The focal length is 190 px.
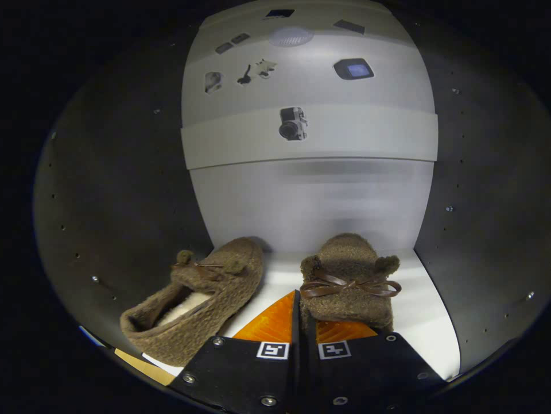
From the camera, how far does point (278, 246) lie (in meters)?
0.261

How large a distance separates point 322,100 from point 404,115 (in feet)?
0.296

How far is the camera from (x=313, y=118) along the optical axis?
0.559 ft

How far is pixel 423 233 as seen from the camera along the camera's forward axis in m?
0.189

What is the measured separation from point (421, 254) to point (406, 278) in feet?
0.170

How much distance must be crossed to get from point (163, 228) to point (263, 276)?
142 millimetres

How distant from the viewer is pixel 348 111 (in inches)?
6.23

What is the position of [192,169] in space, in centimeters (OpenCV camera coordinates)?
(-11.2, -5.7, 23.2)

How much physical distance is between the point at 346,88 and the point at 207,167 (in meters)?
0.193

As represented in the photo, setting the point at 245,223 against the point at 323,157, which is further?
the point at 245,223

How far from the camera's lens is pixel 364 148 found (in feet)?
0.560

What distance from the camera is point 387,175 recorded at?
0.585 ft

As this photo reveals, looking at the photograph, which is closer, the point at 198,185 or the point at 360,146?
the point at 360,146

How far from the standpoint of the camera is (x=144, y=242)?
0.168 metres

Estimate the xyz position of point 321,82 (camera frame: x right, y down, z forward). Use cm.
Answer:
(4.1, -15.0, 15.1)

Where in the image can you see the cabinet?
[101,190]

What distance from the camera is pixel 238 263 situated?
0.168m
